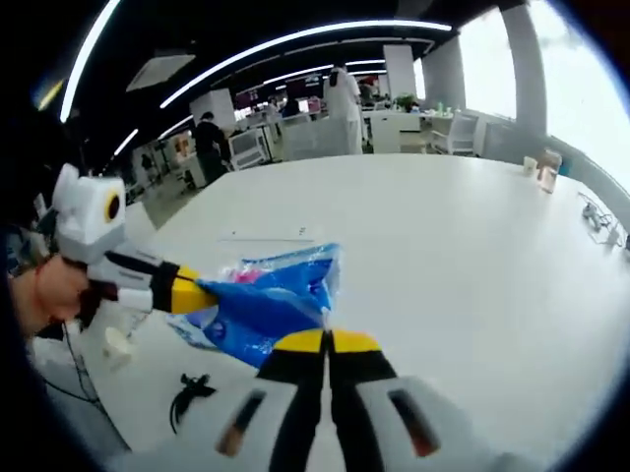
**For this image, determine the depth of the spot at x=230, y=150.**
Approx. 247.6 cm.

**distance camera the table at x=443, y=246**
Approx. 34.3 cm.

**Camera distance of the spot at x=437, y=252?**
Approx. 33.6 cm.

**Is the spot at x=232, y=369 more in the foreground than the spot at x=478, y=266?**
Yes.

